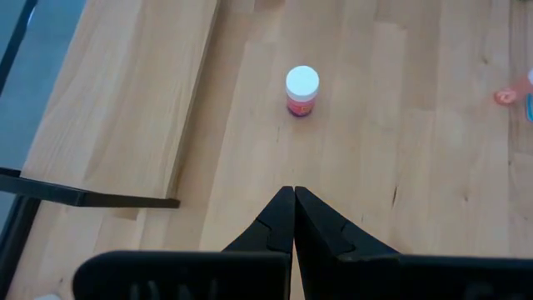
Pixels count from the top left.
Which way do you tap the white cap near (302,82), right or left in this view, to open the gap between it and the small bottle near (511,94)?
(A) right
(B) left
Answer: B
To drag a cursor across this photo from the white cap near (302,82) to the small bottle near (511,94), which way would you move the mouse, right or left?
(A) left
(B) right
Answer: B
